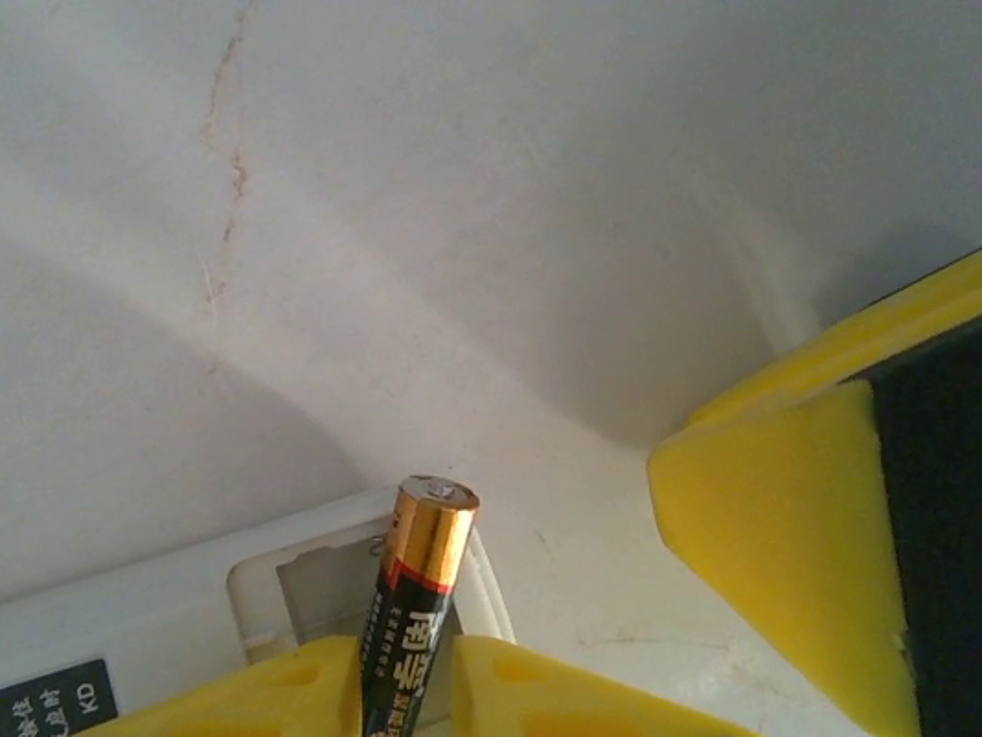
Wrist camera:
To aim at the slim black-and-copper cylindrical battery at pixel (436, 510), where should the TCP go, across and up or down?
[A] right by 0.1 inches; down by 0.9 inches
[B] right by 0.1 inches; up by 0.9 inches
[B]
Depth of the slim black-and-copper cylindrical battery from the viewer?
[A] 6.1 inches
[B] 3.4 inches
[B]
